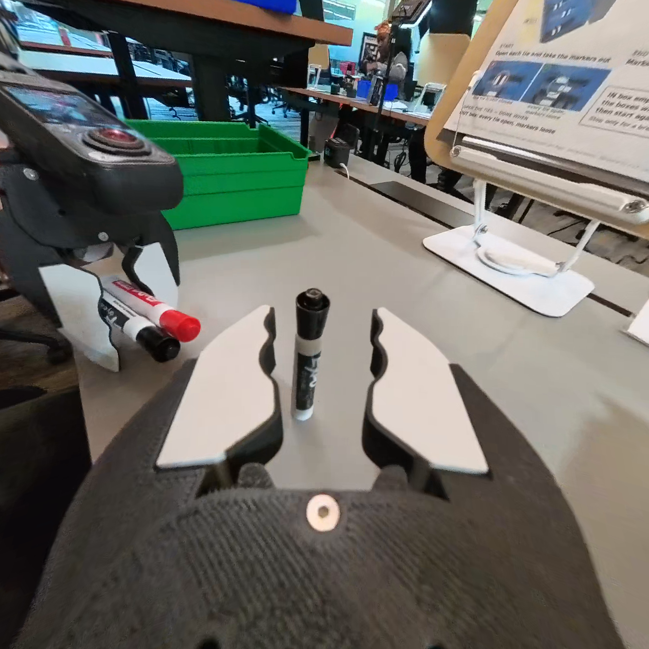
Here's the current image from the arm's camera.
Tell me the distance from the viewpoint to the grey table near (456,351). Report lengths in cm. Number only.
29.2

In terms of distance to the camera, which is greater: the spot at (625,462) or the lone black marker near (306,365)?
spot at (625,462)

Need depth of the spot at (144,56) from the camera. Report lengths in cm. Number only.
380.4

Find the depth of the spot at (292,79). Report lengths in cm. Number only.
84.3

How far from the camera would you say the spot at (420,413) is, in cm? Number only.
7.5

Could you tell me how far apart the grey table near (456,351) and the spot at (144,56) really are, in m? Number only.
5.803

